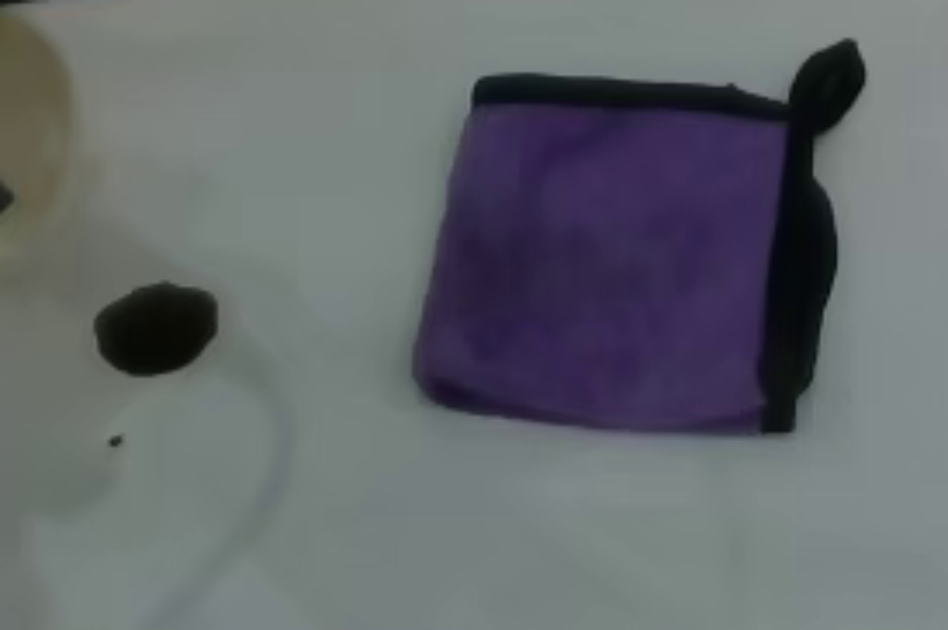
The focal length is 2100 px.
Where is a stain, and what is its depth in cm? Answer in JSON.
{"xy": [160, 334], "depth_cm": 60.8}
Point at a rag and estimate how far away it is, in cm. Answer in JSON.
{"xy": [621, 261], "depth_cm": 59.8}
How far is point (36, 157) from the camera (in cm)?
64.4
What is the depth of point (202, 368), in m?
0.600
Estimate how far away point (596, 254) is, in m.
0.600
